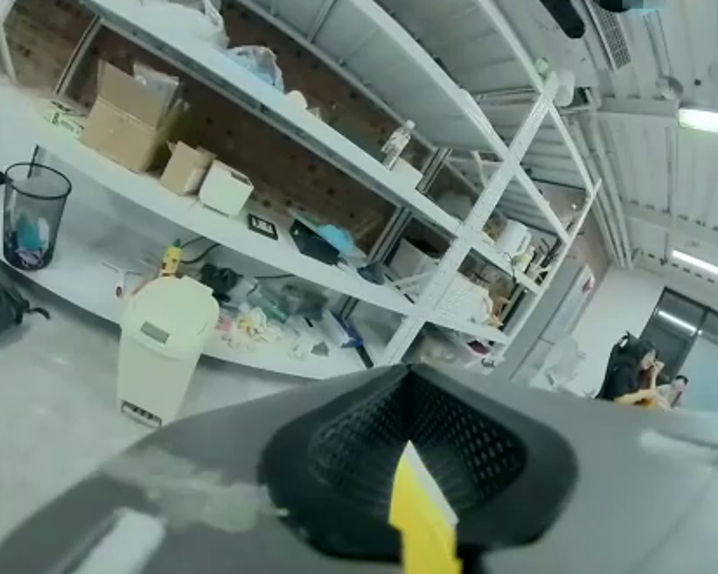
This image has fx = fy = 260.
Input: Which is at less depth: the spot at pixel 459,282 or the white bin at 164,343?
Output: The white bin at 164,343
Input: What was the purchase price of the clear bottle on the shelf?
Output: The photo does not show what the bottle cost.
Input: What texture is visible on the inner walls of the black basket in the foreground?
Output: The inner walls have a perforated, mesh-like texture.
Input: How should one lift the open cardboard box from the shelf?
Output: With support from underneath.
